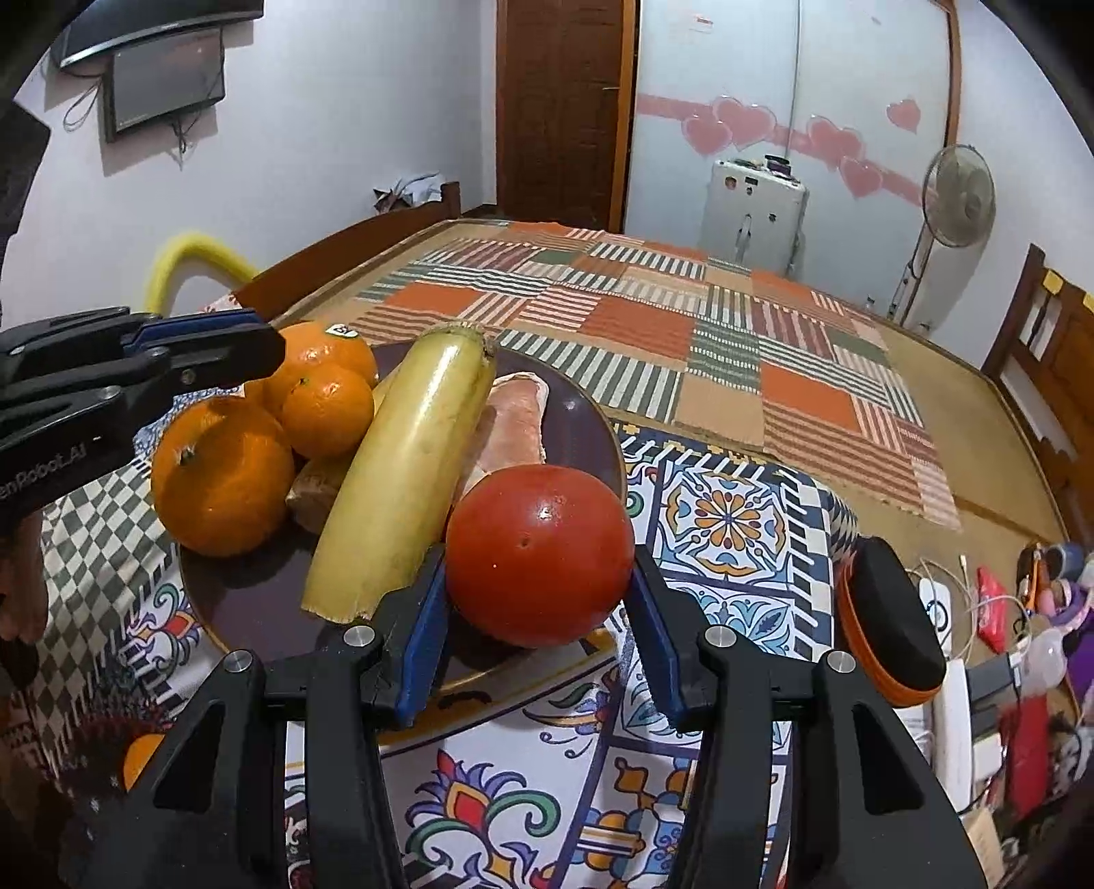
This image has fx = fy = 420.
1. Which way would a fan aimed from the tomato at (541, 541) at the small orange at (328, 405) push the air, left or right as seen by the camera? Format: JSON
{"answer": "left"}
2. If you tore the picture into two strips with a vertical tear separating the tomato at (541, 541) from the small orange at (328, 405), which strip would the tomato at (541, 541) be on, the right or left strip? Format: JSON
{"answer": "right"}
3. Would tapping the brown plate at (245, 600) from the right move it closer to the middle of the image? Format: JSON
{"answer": "no"}
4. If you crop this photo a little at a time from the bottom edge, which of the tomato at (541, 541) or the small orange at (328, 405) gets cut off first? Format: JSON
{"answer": "the tomato"}
